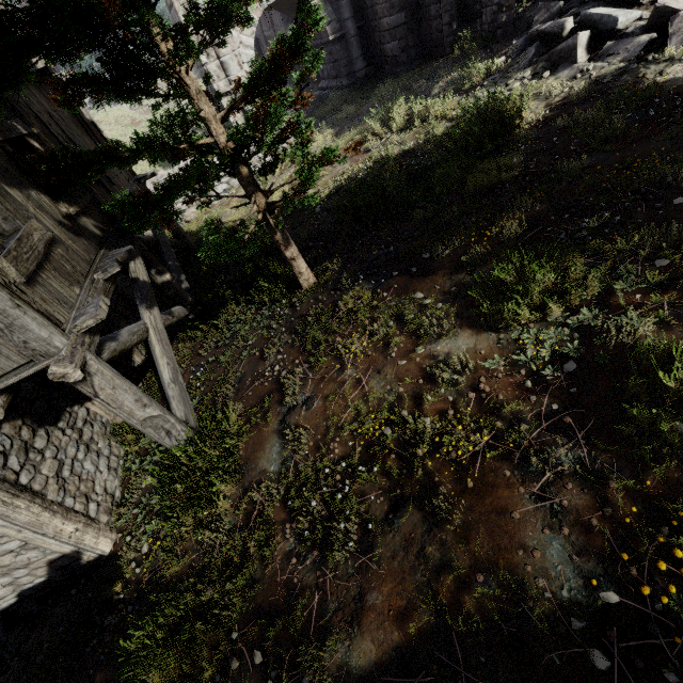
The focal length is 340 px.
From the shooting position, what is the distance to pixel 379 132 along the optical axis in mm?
11398

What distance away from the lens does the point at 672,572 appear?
2.50 m

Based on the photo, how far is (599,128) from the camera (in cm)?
592

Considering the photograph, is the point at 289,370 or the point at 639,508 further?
the point at 289,370

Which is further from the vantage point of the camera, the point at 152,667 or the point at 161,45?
the point at 161,45

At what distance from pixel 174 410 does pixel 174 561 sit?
87.6 inches

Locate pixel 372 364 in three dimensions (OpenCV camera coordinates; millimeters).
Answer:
(469, 342, 5086)

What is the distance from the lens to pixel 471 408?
4.04 meters

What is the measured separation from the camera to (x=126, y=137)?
22.0 meters

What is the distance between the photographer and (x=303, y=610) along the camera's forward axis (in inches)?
139

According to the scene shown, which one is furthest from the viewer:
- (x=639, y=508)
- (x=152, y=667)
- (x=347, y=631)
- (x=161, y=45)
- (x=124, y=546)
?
(x=124, y=546)

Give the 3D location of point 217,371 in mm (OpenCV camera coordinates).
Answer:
(-2719, 665, 7469)

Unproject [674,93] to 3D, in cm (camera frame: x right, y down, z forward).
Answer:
(540, -402, 553)

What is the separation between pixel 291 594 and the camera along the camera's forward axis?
3.74 m

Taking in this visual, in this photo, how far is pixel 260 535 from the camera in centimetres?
443

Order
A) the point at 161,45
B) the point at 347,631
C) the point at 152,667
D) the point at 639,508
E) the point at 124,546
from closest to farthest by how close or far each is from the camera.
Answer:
the point at 639,508 < the point at 347,631 < the point at 152,667 < the point at 161,45 < the point at 124,546

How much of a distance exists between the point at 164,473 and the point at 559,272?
5920mm

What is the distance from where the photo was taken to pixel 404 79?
1320 cm

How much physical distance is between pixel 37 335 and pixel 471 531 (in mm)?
4968

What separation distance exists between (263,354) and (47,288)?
3.47 metres

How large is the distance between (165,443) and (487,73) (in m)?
12.9

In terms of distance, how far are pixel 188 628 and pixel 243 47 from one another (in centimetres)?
1843

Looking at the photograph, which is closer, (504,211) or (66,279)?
(66,279)
